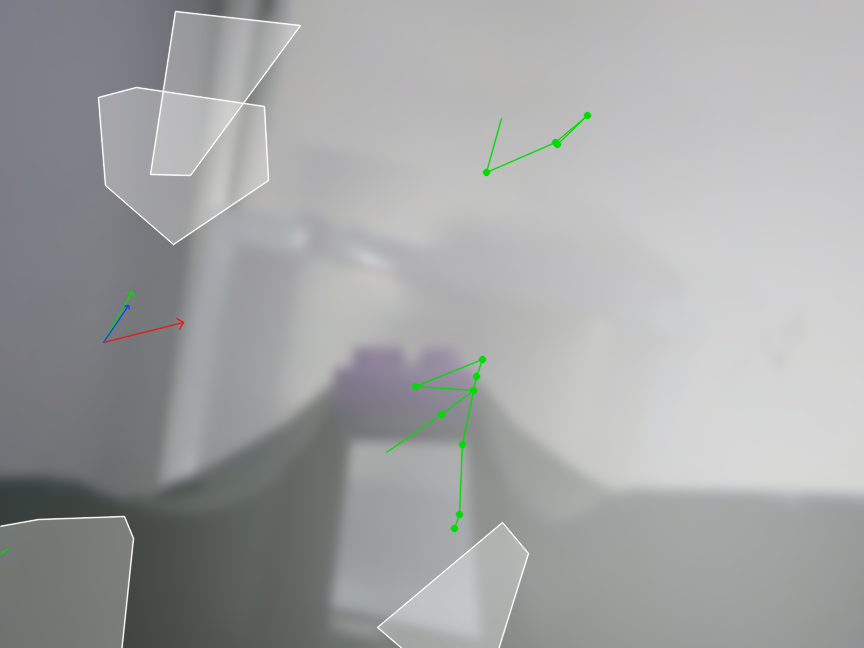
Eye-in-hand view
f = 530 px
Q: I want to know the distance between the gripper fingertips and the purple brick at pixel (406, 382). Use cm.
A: About 2.9cm
